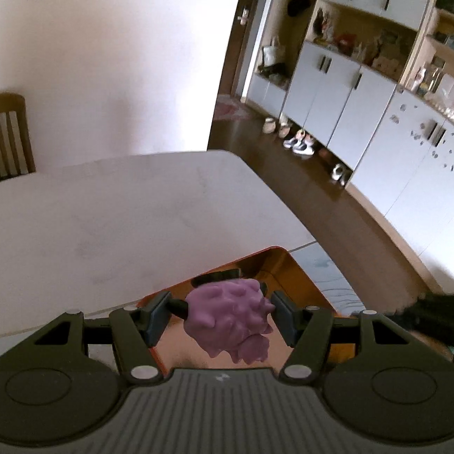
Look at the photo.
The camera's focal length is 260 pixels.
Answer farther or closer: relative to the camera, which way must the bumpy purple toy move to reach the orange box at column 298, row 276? Farther
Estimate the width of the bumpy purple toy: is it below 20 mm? No
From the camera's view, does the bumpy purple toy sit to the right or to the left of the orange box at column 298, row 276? Left
